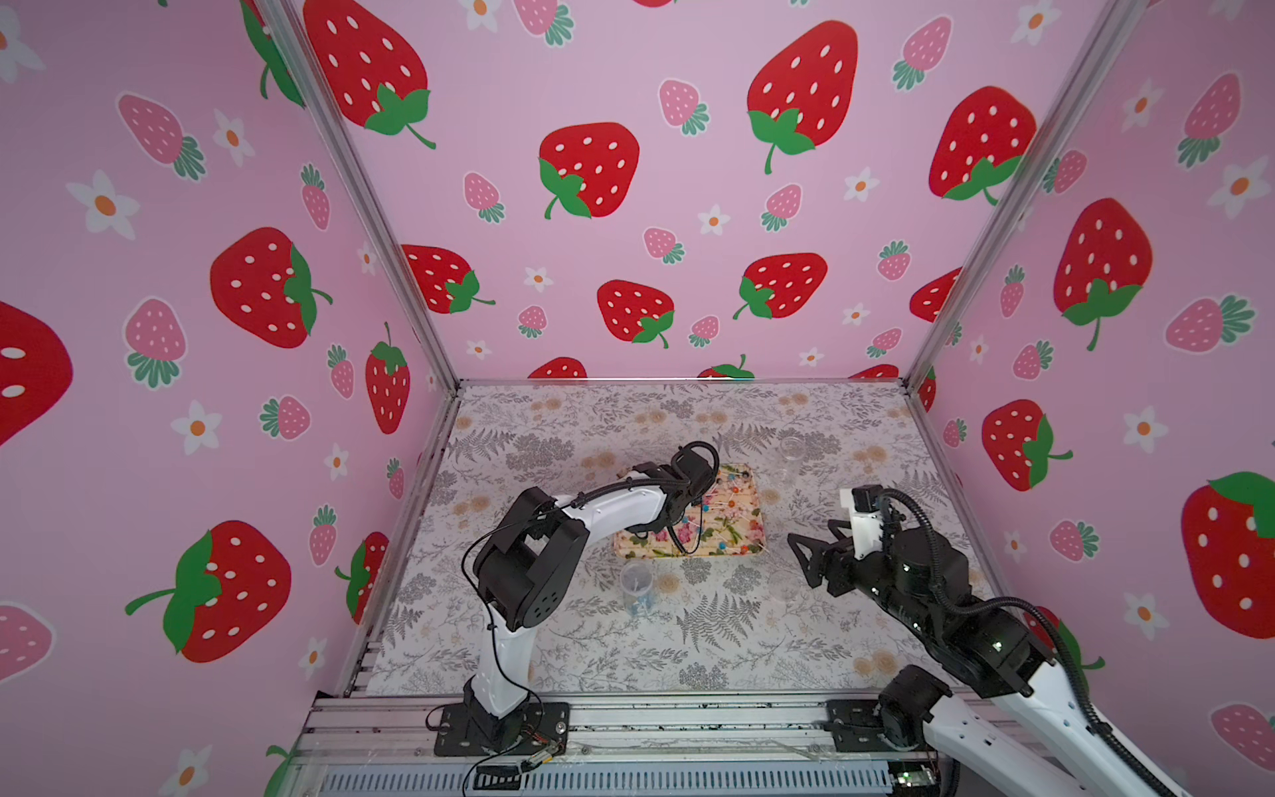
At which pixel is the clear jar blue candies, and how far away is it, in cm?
(639, 592), 79.1 cm
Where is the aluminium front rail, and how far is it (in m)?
(348, 745), 0.743 m
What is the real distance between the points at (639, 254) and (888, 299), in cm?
57.2
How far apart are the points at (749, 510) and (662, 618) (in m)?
0.284
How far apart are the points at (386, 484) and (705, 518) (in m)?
0.660
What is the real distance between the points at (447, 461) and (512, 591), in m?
0.663
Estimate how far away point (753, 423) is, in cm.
115.9
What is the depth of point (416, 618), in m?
0.865
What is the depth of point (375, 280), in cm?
96.0
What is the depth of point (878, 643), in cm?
84.1
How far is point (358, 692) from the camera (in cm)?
80.8
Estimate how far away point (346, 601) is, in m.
0.869
